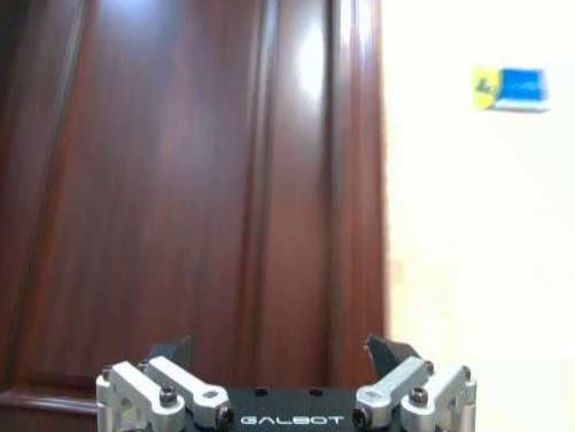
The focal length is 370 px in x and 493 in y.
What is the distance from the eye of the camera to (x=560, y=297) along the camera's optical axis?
0.515 metres

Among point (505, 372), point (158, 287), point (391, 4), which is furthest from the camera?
point (391, 4)

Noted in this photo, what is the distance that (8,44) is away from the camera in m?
0.642

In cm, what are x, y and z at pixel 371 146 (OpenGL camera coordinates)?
(11.8, 7.4, -54.1)

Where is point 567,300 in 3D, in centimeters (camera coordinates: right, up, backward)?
(36.6, -8.3, -51.4)

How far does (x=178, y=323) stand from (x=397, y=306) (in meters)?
0.317

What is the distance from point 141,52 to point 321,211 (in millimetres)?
404

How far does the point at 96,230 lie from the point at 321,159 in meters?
0.378

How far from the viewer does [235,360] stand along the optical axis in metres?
0.545

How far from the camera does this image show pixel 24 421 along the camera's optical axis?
0.512 m

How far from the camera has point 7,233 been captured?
583mm

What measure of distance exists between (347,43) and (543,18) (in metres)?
0.330

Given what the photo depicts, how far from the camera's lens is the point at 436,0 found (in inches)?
25.33

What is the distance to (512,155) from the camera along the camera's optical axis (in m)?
0.572

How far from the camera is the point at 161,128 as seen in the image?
25.27 inches

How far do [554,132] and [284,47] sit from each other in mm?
437

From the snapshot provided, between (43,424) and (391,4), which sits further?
(391,4)

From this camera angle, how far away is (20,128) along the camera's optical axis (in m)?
0.633

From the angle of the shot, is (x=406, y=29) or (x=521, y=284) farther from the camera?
(x=406, y=29)

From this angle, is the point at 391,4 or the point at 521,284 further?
the point at 391,4

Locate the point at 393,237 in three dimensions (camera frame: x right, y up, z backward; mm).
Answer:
(142, -22, -518)

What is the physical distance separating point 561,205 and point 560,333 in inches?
5.50

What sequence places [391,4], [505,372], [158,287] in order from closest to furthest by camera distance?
1. [505,372]
2. [158,287]
3. [391,4]
